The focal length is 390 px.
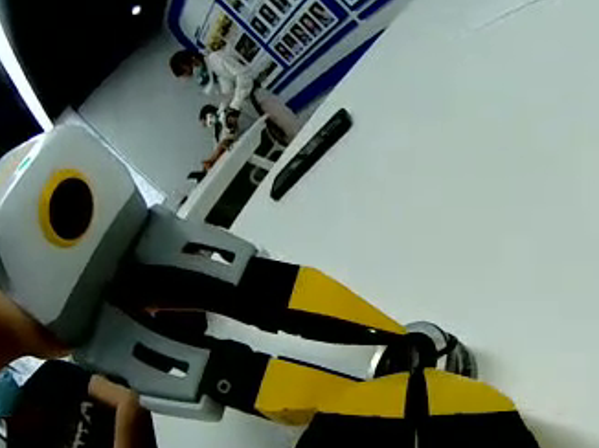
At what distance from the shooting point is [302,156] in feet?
1.771

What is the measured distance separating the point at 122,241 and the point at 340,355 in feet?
0.420

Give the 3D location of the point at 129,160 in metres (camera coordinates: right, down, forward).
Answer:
(-1.925, -0.631, 3.996)

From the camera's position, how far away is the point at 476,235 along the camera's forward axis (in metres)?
0.176

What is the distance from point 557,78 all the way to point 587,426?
0.211 m

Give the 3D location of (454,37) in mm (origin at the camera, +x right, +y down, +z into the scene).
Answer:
(184, -235, 418)

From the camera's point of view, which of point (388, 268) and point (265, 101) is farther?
point (265, 101)

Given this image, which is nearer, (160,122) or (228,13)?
(228,13)

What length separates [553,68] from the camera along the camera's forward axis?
0.664 feet

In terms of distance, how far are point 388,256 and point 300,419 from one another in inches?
5.05

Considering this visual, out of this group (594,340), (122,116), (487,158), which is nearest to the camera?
(594,340)

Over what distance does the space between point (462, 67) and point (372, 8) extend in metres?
2.523

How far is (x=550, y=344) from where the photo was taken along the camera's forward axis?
0.109 meters

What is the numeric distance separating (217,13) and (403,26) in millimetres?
3286

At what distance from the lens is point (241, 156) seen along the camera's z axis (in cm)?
209.5

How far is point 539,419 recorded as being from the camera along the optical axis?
9.5cm

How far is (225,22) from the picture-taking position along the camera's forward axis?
3455 millimetres

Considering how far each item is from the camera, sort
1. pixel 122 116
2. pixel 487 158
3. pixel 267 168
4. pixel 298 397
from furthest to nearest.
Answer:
pixel 122 116 > pixel 267 168 > pixel 487 158 > pixel 298 397

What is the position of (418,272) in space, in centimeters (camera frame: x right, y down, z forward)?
(6.2, 2.6, 19.7)

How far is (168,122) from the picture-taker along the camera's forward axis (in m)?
4.136

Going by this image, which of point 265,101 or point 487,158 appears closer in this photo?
point 487,158

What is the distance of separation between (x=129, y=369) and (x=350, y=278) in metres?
0.156

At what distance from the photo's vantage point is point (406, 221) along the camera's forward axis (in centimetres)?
24.0
